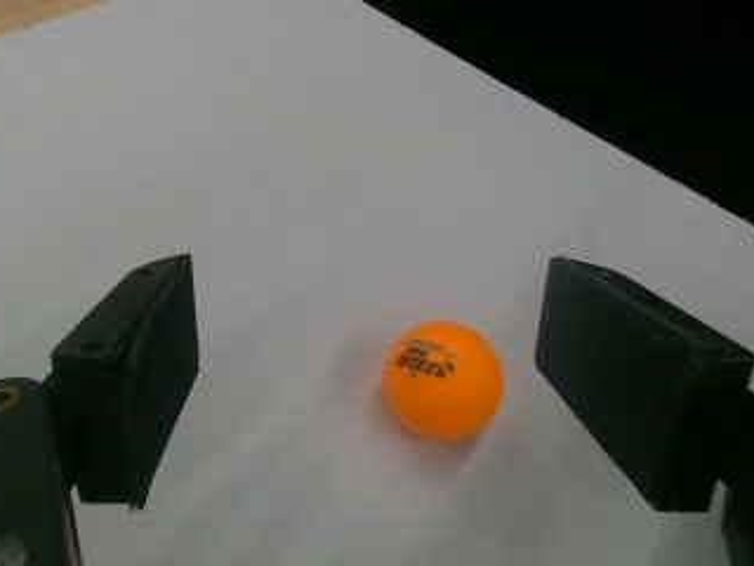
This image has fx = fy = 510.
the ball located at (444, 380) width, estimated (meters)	0.038
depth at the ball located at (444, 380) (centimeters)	15.8
